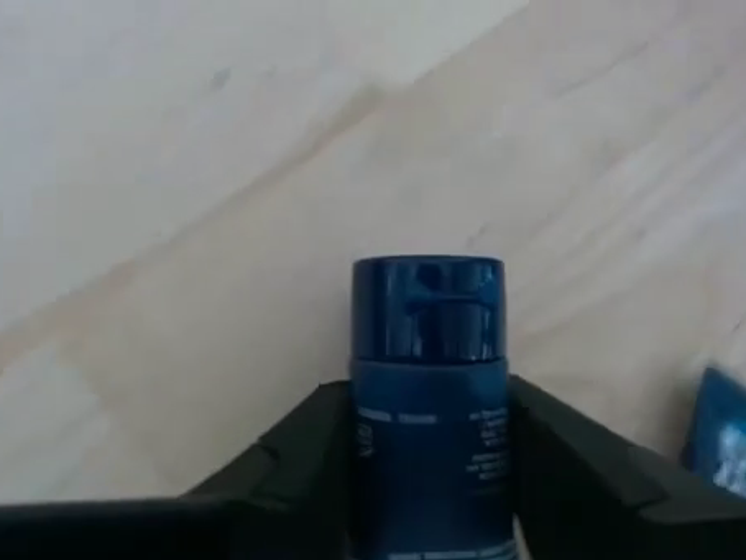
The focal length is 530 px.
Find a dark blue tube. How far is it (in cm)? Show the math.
Location: (431, 523)
Endpoints: (357, 423), (506, 423)
Size in the image = 506 - 357 = 149 px
Real size ≈ 2.5 cm
Depth = focal length · real size / size in the image = 530 · 2.5 / 149 = 8.9 cm
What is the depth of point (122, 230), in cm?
11.1
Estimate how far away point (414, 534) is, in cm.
8.4
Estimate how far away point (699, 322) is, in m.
0.127
